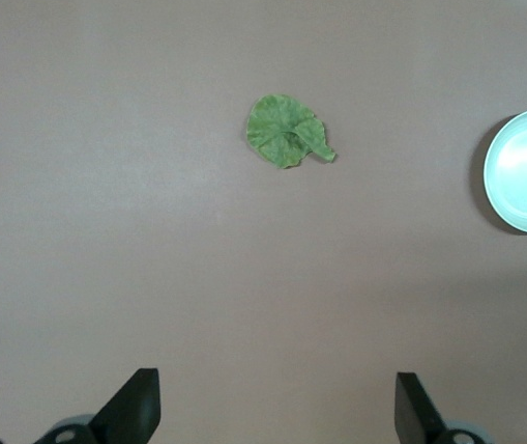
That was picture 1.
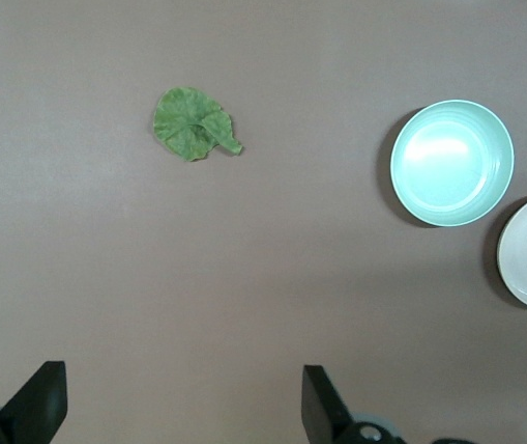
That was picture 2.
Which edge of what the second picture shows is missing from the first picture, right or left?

right

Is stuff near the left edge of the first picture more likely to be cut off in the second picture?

yes

